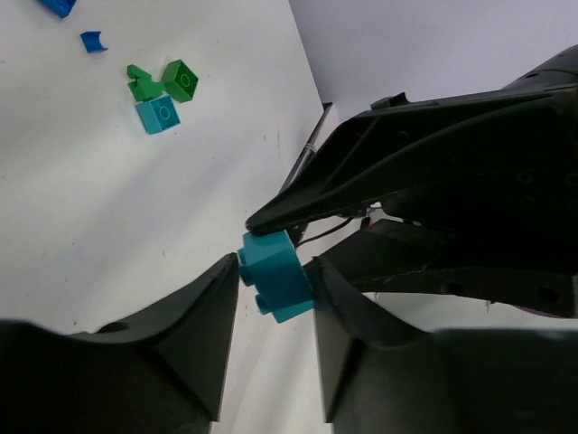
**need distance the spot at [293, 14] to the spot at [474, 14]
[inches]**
13.4

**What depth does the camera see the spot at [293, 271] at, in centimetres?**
14.1

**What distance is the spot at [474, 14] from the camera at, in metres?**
0.626

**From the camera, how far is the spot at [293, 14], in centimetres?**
72.2

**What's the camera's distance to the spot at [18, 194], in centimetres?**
26.1

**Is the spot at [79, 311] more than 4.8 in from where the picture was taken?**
yes

